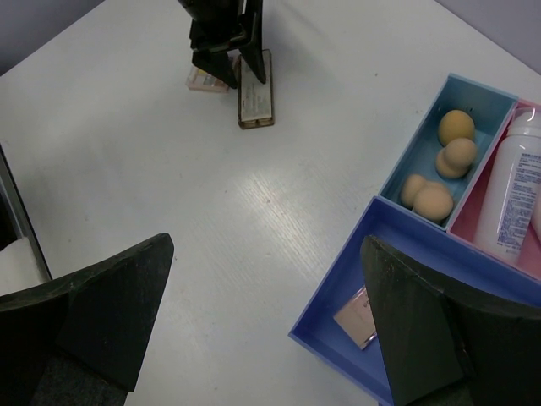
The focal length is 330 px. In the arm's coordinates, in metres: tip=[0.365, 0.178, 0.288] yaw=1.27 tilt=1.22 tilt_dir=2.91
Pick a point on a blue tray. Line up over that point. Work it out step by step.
Blue tray: pixel (338, 292)
Where the gripper would land: (315, 291)
Offset right in the picture ~ 0.027 m
Offset up in the picture ~ -0.001 m
Picture right, in the arm's axes = (cos(yaw), sin(yaw)) = (cos(1.27), sin(1.27)) = (0.296, 0.955)
Picture up, in the arm's axes = (-sin(yaw), cos(yaw)) = (-0.955, 0.296)
Move = offset right * picture right + offset up * picture up = 0.027 * (0.296, 0.955) + (-0.001) * (-0.955, 0.296) = (0.009, 0.025) m
Goal = tip + move = (0.365, 0.178) + (0.009, 0.025) = (0.374, 0.203) m
Distance to move = sqrt(0.009**2 + 0.025**2) = 0.027 m
Lined up before moving (within 0.02 m)? 0.027 >= 0.02, so no
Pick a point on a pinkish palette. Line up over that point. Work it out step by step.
Pinkish palette: pixel (355, 320)
Where the gripper would land: (315, 291)
Offset right in the picture ~ 0.045 m
Offset up in the picture ~ -0.032 m
Picture right, in the arm's axes = (cos(yaw), sin(yaw)) = (cos(1.27), sin(1.27)) = (0.296, 0.955)
Picture up, in the arm's axes = (-sin(yaw), cos(yaw)) = (-0.955, 0.296)
Move = offset right * picture right + offset up * picture up = 0.045 * (0.296, 0.955) + (-0.032) * (-0.955, 0.296) = (0.044, 0.034) m
Goal = tip + move = (0.365, 0.178) + (0.044, 0.034) = (0.409, 0.212) m
Distance to move = sqrt(0.044**2 + 0.034**2) = 0.056 m
Lined up before moving (within 0.02 m)? 0.056 >= 0.02, so no
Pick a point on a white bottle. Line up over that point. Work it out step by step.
White bottle: pixel (516, 194)
Where the gripper would land: (315, 291)
Offset right in the picture ~ 0.204 m
Offset up in the picture ~ 0.083 m
Picture right, in the arm's axes = (cos(yaw), sin(yaw)) = (cos(1.27), sin(1.27)) = (0.296, 0.955)
Picture up, in the arm's axes = (-sin(yaw), cos(yaw)) = (-0.955, 0.296)
Move = offset right * picture right + offset up * picture up = 0.204 * (0.296, 0.955) + 0.083 * (-0.955, 0.296) = (-0.019, 0.219) m
Goal = tip + move = (0.365, 0.178) + (-0.019, 0.219) = (0.346, 0.397) m
Distance to move = sqrt((-0.019)**2 + 0.219**2) = 0.220 m
Lined up before moving (within 0.02 m)? 0.220 >= 0.02, so no
